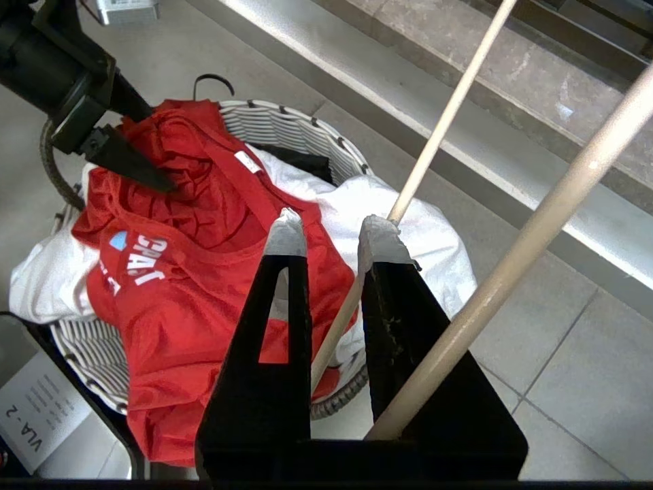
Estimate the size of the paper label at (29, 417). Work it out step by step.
Real span ≈ 9.8 cm
Edges: (5, 441), (68, 380)
Span in pixels = √((68 - 5)² + (441 - 380)²) = 88 px
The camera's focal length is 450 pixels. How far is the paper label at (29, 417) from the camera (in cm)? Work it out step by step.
Distance = focal length · real span / span in pixels = 450 · 9.8 / 88 = 50.1 cm
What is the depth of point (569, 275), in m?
0.732
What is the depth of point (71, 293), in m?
0.440
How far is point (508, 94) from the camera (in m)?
0.543
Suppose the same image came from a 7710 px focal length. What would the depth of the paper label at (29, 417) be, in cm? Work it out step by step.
Distance = focal length · real span / span in pixels = 7710 · 9.8 / 88 = 858.6 cm
